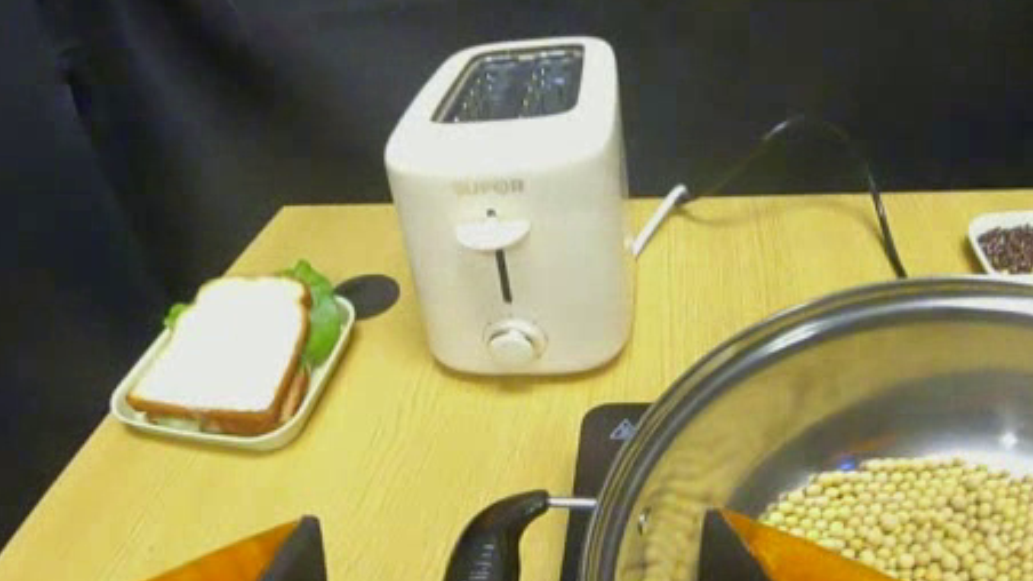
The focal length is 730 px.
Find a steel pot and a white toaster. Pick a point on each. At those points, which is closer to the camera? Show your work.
Steel pot: pixel (1011, 373), depth: about 24.7 cm
White toaster: pixel (513, 202), depth: about 35.3 cm
Comparison: 24.7 < 35.3
Closer to the camera: steel pot
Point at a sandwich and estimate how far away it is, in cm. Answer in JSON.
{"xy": [234, 360], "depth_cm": 39.1}
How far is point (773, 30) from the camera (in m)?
0.581
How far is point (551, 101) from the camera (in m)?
0.408
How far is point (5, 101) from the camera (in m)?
0.565
